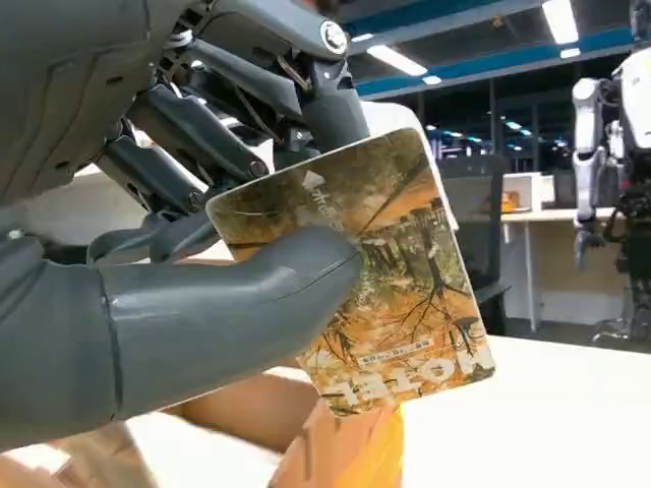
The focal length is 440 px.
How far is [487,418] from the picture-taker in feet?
1.146

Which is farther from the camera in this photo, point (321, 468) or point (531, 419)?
point (531, 419)

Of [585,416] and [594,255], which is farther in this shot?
[594,255]

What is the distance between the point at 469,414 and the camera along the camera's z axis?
35.8 cm

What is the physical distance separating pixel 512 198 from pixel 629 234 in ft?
3.296

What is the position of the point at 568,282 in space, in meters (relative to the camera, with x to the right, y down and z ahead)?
(1.348, 0.212, 2.463)

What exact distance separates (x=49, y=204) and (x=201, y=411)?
953 millimetres

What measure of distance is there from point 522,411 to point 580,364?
0.431 ft

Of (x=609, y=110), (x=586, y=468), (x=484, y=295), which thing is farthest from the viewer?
(x=609, y=110)

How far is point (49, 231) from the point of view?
1.000m

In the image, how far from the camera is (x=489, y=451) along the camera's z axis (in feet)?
0.996

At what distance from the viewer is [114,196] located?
0.862 metres

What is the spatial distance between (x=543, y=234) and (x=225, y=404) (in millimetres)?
2601

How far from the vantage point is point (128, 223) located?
84.4 centimetres

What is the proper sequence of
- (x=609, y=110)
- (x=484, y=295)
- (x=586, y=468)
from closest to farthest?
(x=586, y=468) → (x=484, y=295) → (x=609, y=110)

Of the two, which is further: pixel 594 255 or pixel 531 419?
pixel 594 255

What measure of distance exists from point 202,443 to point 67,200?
920 mm

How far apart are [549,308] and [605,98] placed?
1.234 m

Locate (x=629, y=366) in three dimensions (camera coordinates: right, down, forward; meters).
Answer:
(0.295, 0.119, 0.430)

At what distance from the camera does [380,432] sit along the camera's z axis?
249mm

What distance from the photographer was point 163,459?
195mm

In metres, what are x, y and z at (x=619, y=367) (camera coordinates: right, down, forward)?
(0.285, 0.120, 0.428)

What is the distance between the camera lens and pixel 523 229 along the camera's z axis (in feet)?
8.453
